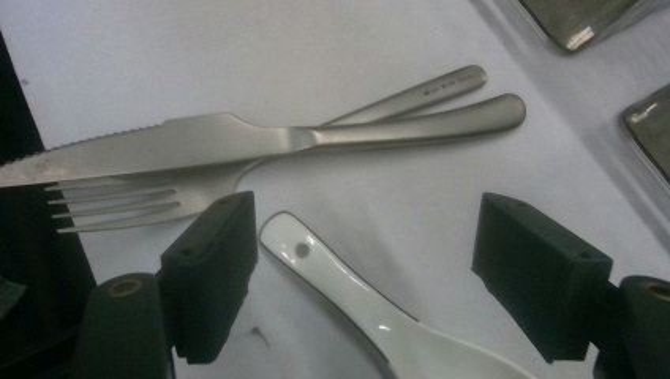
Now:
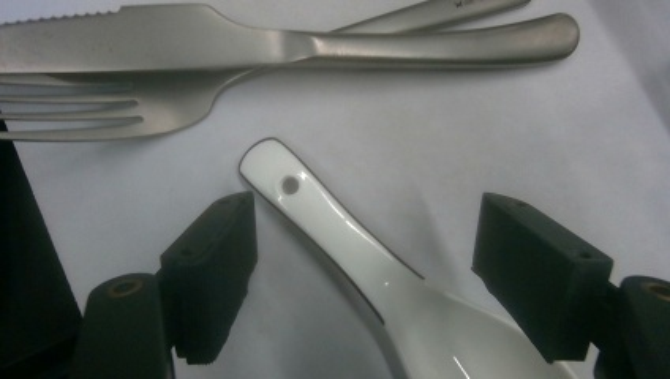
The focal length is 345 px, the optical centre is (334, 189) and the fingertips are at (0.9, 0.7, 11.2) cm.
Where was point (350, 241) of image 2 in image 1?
[353, 293]
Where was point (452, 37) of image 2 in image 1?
[423, 120]
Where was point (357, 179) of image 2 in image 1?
[357, 240]
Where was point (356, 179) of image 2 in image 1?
[355, 240]
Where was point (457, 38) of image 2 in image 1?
[427, 120]
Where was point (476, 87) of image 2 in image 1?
[447, 157]
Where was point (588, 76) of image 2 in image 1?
[538, 140]
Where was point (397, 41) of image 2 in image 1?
[379, 127]
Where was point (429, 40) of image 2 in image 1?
[404, 124]
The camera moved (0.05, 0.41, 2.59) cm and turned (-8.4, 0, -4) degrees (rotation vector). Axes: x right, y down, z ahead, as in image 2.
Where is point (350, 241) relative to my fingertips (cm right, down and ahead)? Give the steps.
In image 1: (353, 293)
Lens distortion: small
With the camera's turn undone = (353, 293) rotated by (8.4, 0, 4) degrees = (347, 241)
Shift in x = 347 − 350 = -3 px, too small to triangulate
Depth by eye ≈ 10.8 cm
Right of the camera = (x − centre x) × depth / focal length = (350 − 334) × 10.8 / 345 = 0.5 cm
Down from the camera = (y − centre y) × depth / focal length = (241 − 189) × 10.8 / 345 = 1.6 cm
From the fingertips = (right, down, depth) − fingertips = (0.5, 1.6, 10.8) − (0.9, 0.7, 11.2) = (-0.4, 0.9, -0.4) cm
Would the fingertips close on that exact spot? yes
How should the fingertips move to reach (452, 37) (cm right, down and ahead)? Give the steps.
In image 1: (423, 120)
Lens distortion: small
With the camera's turn undone = (423, 120) rotated by (8.4, 0, 4) degrees = (433, 72)
Shift in y = 72 − 37 = 35 px
Pixels from centre = 72 − 189 = -117 px
Depth = (focal length × move down − pixels from centre × move ahead) / shift = (345 × 0.41 − (-117) × 2.59) / 35 = (141.45 − (-303.03)) / 35 = 444.48 / 35 = 12.7 cm
Right of the camera = (x − centre x) × depth / focal length = (452 − 334) × 12.7 / 345 = 4.3 cm
Down from the camera = (y − centre y) × depth / focal length = (37 − 189) × 12.7 / 345 = -5.6 cm
From the fingertips = (right, down, depth) − fingertips = (4.3, -5.6, 12.7) − (0.9, 0.7, 11.2) = (3.4, -6.3, 1.5) cm
Would the fingertips close on that exact spot? no
